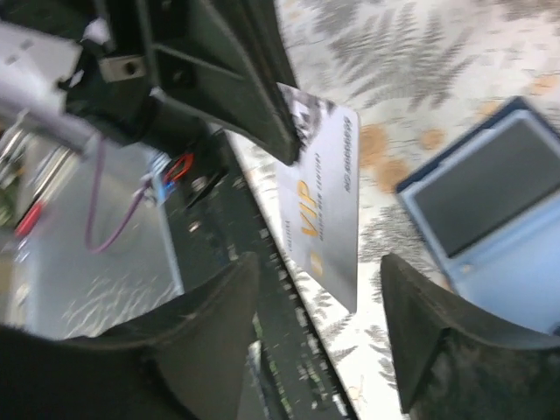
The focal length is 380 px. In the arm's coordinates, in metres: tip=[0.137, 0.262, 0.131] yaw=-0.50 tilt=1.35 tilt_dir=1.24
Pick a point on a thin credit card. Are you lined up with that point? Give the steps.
Thin credit card: pixel (316, 183)
Spot straight below the gripper: (328, 264)
Offset right in the picture ≈ 0.011 m (measured parallel to the ground, though from here the point appears left of the landing spot)
Offset up in the picture ≈ 0.024 m
Picture right, in the arm's axes = (cos(yaw), sin(yaw)) = (cos(-0.50), sin(-0.50)) = (0.878, -0.479)
Picture up, in the arm's axes = (-sin(yaw), cos(yaw)) = (0.479, 0.878)
Move = offset right · picture right + offset up · picture up = 0.011 · (0.878, -0.479) + 0.024 · (0.479, 0.878) = (0.021, 0.016) m
Target = tip + move = (0.137, 0.262) + (0.021, 0.016) = (0.158, 0.278) m
Distance to move = √(0.021² + 0.016²) = 0.026 m
Lined up (within 0.02 m)? 0.026 ≥ 0.02, so no
